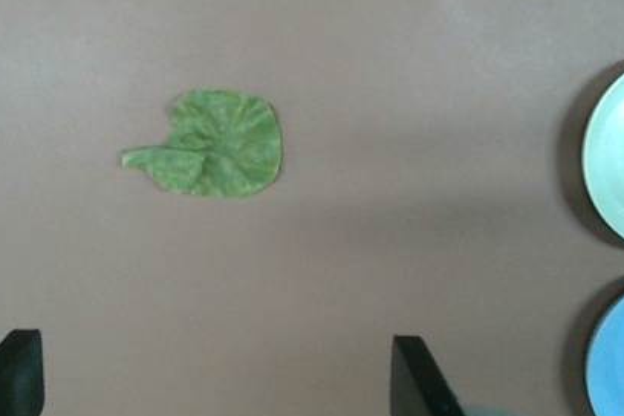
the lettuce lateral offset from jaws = left: 26 mm
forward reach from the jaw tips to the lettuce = 403 mm
